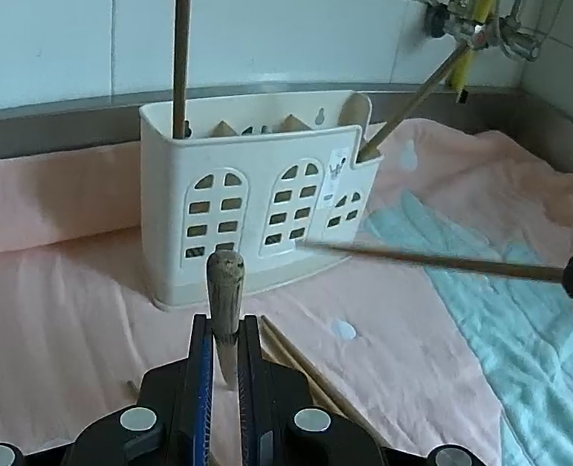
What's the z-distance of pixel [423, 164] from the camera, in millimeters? Approximately 582 mm.
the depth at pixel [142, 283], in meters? Approximately 0.352 m.
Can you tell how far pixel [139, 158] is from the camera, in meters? Approximately 0.374 m.
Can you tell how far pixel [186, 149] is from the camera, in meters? Approximately 0.260 m.
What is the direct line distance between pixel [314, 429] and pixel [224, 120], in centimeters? Approximately 28.5 cm.
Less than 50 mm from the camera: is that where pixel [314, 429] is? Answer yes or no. No.
